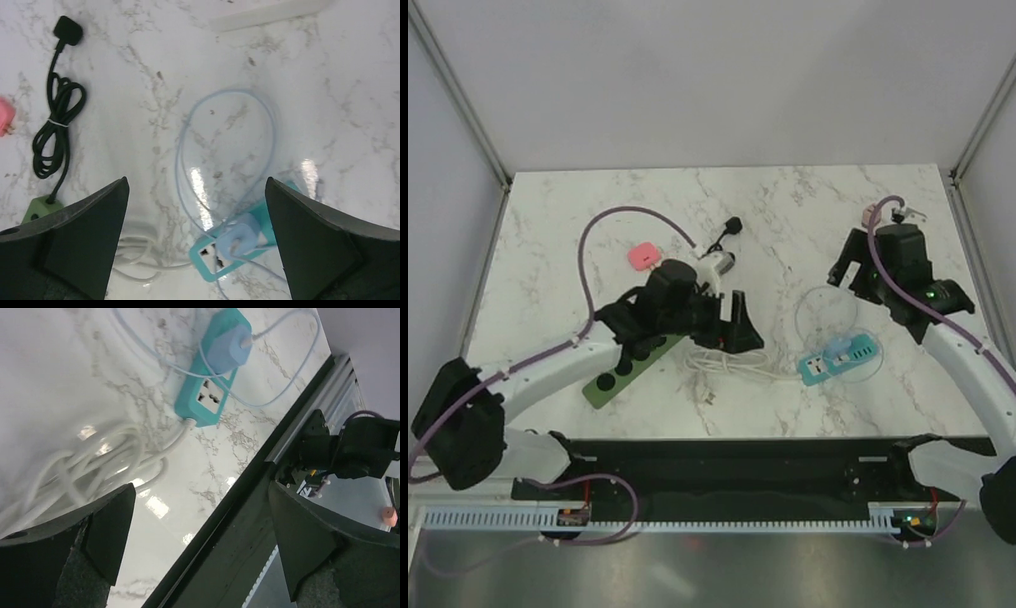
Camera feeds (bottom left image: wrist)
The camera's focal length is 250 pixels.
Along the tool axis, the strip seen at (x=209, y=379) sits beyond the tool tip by 0.180 m.
